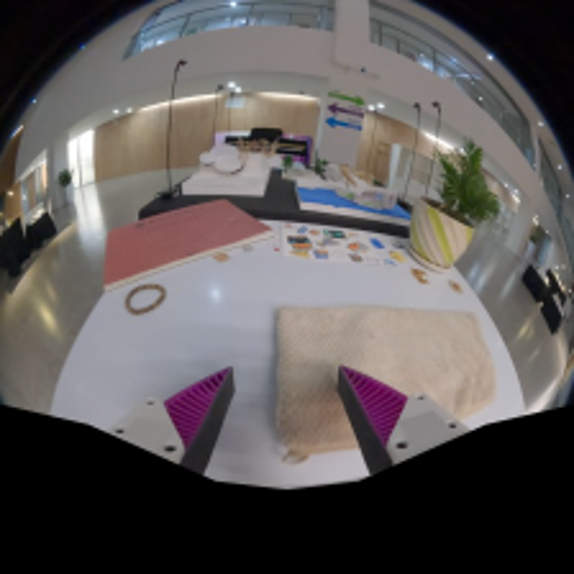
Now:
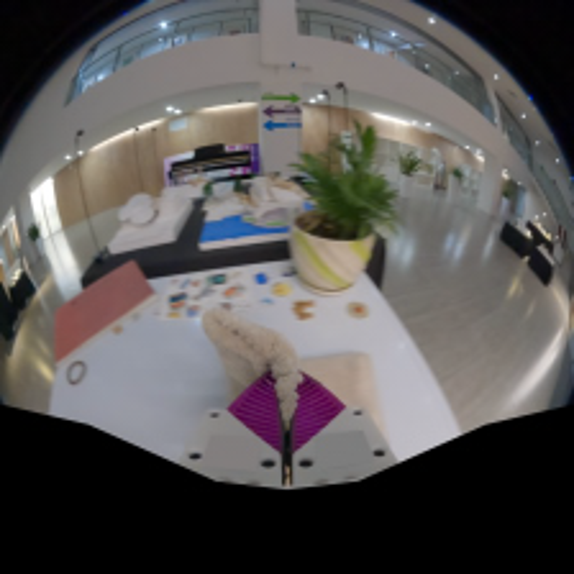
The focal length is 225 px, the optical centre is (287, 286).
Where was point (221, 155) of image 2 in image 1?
[278, 139]
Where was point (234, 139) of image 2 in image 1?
[289, 128]
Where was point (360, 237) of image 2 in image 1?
[472, 226]
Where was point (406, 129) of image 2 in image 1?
[453, 154]
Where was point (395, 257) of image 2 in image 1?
hidden
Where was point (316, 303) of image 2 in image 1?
[427, 274]
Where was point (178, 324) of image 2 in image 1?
[307, 263]
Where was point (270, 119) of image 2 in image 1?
[333, 115]
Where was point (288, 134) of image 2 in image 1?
[348, 134]
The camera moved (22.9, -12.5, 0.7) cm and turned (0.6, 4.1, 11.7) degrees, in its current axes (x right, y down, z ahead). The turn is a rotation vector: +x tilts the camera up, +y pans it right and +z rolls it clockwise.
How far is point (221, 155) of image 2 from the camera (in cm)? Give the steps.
Same point in image 1: (278, 139)
Lens distortion: too large to triangulate
Estimated depth ~ 303.0 cm
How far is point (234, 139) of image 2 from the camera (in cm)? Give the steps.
Same point in image 1: (289, 128)
Lens distortion: too large to triangulate
Estimated depth ~ 437.8 cm
